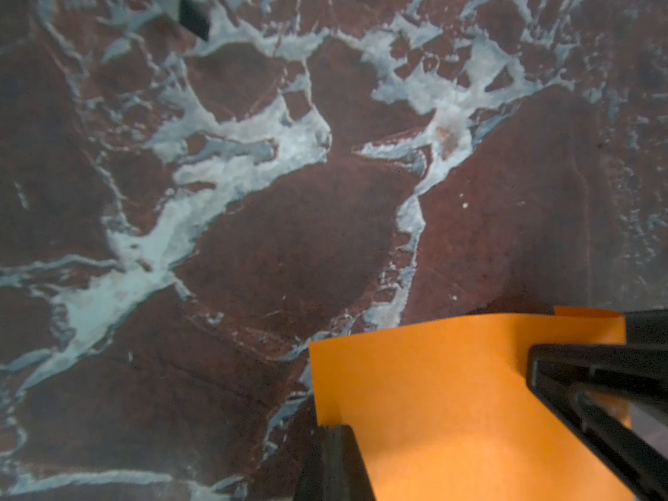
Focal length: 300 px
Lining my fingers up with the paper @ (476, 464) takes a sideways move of 50 mm right.
